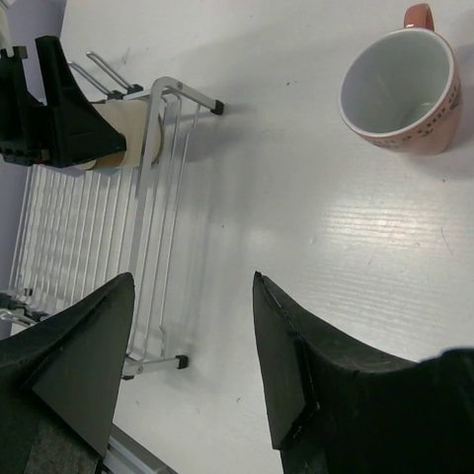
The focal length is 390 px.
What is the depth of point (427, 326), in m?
0.285
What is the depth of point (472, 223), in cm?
27.4
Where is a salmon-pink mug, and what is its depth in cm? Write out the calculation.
Pixel: (400, 89)
Edge pixels: (370, 46), (454, 134)
Size in pixels = √((454 - 370)² + (134 - 46)²) = 122 px
Real size ≈ 8.3 cm
Depth = focal length × real size / size in pixels = 390 × 8.3 / 122 = 26.5 cm
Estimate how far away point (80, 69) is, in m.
0.473
